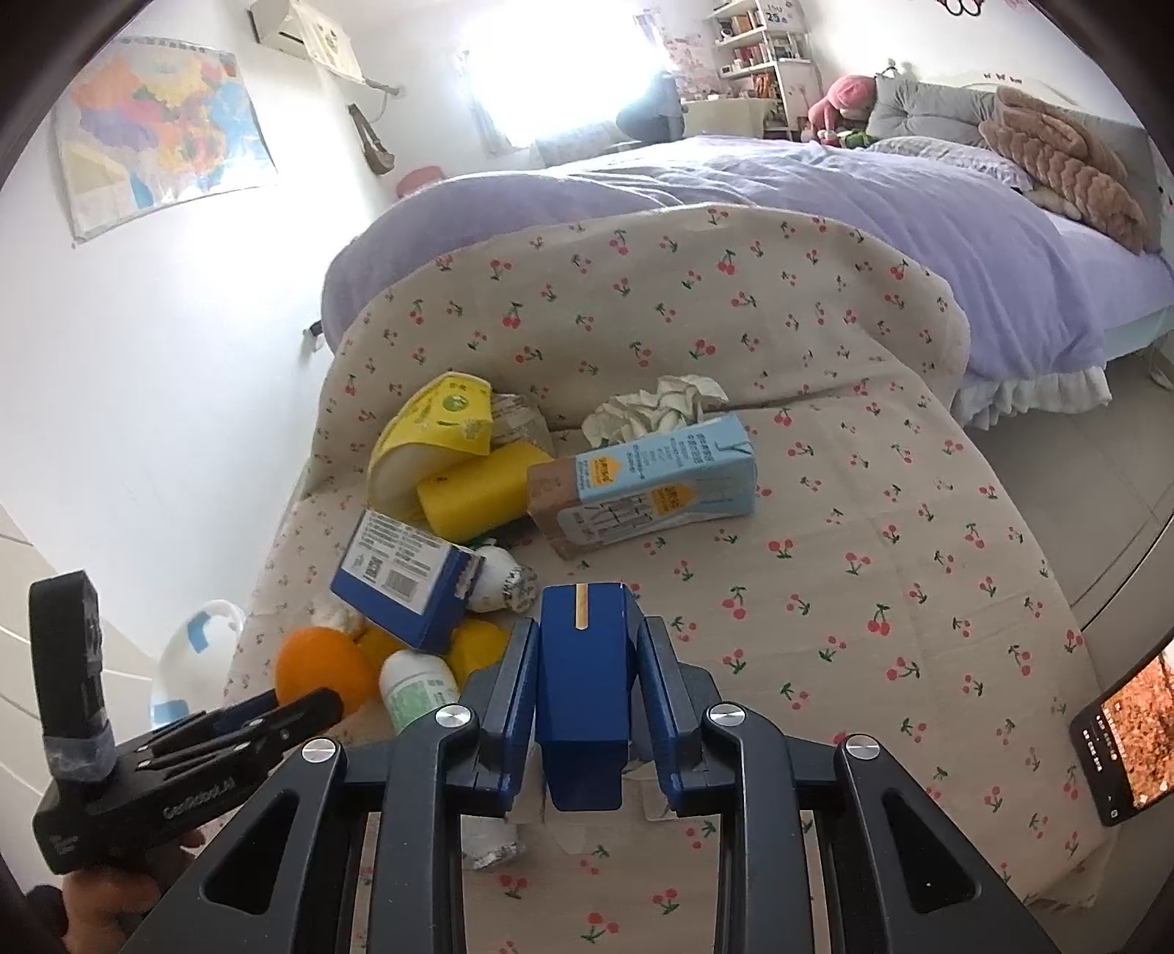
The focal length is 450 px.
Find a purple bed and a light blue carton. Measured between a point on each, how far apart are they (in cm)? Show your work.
Purple bed: at (832, 183), depth ≈ 30.4 cm
Light blue carton: at (646, 483), depth ≈ 21.9 cm
Offset in the image plane ≈ 37.3 cm
Depth offset = 30.4 - 21.9 = 8.5 cm
Straight-line distance = √(offset in the image plane² + depth offset²) = √(37.3² + 8.5²) = 38.3 cm
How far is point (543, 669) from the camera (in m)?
0.103
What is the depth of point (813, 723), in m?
0.166
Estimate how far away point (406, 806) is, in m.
0.051
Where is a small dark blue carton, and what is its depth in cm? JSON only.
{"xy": [582, 674], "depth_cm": 10.1}
